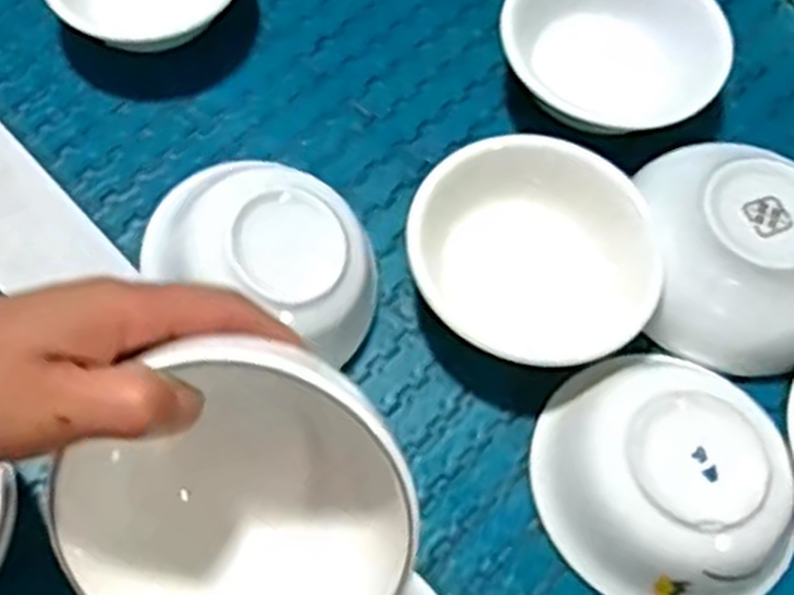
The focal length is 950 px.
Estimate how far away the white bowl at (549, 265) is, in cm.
44.8
